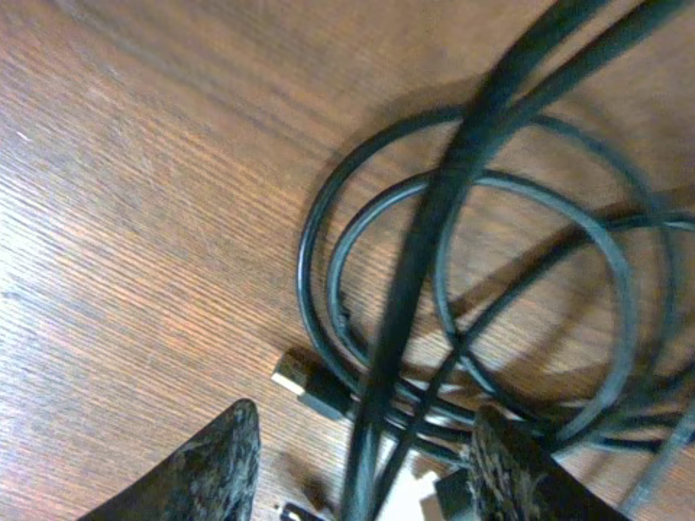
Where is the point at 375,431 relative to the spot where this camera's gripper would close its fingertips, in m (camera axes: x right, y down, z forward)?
(0.007, 0.036, 0.096)

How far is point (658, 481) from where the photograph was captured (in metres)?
0.208

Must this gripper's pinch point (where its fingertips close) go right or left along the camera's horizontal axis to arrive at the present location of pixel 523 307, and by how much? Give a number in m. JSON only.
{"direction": "right", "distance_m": 0.066}

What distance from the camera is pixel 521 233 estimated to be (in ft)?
0.578

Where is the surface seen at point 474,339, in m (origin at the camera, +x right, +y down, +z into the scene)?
(0.050, 0.031, 0.184)

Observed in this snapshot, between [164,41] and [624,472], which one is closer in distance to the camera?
[164,41]

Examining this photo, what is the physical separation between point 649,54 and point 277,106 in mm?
133

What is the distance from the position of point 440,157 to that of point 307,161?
0.048 m

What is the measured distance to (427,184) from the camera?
169 millimetres

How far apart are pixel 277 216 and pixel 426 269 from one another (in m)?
0.059

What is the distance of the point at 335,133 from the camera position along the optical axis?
6.51 inches

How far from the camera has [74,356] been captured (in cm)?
18.4

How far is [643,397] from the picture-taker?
19.5cm

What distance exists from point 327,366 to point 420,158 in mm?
88

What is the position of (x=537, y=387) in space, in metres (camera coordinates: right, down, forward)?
(0.080, 0.053, 0.193)

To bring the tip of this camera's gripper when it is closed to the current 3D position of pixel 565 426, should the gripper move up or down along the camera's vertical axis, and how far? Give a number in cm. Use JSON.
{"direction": "down", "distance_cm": 3.7}

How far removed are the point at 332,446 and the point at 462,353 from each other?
0.067 metres

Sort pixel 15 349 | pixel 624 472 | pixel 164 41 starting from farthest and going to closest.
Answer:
pixel 624 472 > pixel 15 349 > pixel 164 41

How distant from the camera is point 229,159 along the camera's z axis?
0.548 feet

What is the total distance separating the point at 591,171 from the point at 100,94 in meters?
0.175

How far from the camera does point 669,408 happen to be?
0.198m

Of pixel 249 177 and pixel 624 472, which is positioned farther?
pixel 624 472

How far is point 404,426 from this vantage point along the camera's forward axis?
0.628 feet

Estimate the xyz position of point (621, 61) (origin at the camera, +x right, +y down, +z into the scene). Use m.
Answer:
(0.098, -0.071, 0.161)

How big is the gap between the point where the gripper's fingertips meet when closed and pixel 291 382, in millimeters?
92

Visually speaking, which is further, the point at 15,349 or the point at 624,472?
the point at 624,472

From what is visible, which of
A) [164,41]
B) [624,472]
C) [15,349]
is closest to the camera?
[164,41]
